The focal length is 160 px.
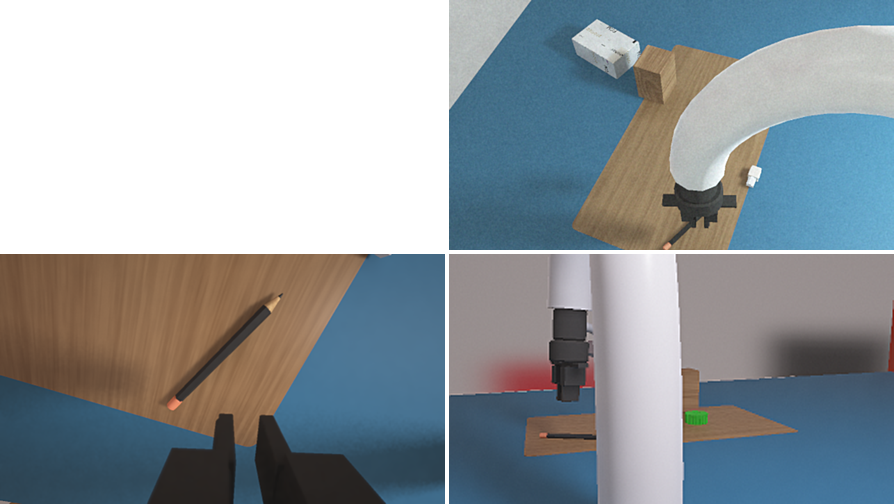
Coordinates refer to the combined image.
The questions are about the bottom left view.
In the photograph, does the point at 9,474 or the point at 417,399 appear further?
the point at 9,474

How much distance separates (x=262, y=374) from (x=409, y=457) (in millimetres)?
185

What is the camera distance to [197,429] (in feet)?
0.512

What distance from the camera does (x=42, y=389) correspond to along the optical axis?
0.462ft

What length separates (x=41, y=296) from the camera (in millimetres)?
112

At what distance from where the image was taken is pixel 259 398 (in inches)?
5.59

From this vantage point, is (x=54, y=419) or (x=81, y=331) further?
(x=54, y=419)

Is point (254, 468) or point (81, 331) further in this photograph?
point (254, 468)

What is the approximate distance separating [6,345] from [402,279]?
0.287m

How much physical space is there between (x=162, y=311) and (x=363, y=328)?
0.145m

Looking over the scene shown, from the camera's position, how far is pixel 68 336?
0.123 metres

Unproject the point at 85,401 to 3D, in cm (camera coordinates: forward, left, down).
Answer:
(14.5, 12.1, 1.9)

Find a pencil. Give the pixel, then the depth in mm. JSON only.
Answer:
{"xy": [224, 352], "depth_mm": 119}

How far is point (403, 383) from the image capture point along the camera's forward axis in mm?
137

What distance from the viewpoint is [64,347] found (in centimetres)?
12.6

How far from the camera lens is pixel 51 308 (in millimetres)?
115

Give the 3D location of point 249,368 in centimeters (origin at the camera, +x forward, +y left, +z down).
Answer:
(13.2, -2.2, -0.8)

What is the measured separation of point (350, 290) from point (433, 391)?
4.71 inches
